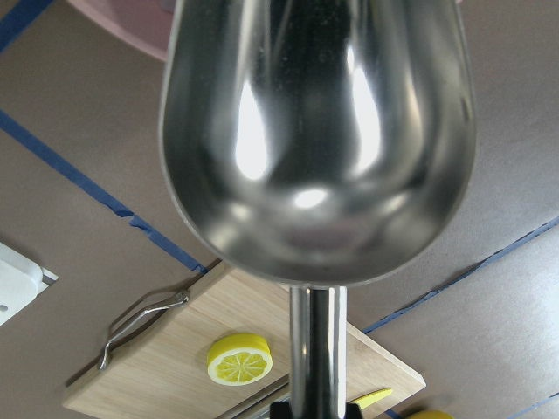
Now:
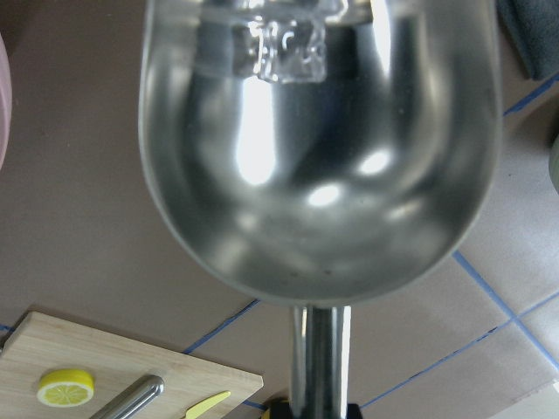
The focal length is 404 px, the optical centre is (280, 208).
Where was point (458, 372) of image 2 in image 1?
out of view
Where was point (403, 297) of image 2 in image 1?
out of view
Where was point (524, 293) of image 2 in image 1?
out of view
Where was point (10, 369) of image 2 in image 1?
[187, 325]
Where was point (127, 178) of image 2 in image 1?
hidden
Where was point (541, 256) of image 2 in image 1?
out of view
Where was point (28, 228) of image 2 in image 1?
hidden
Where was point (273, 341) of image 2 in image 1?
[455, 330]
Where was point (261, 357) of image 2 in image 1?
[433, 350]
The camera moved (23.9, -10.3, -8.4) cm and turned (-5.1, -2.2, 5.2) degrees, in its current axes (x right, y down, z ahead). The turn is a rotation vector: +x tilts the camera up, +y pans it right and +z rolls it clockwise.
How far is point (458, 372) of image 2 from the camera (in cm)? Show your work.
Match in image 1: out of view, so can't triangulate
Estimated depth ≈ 74.9 cm
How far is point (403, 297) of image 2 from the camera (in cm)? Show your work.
Match in image 1: out of view, so can't triangulate
Estimated depth ≈ 55.1 cm
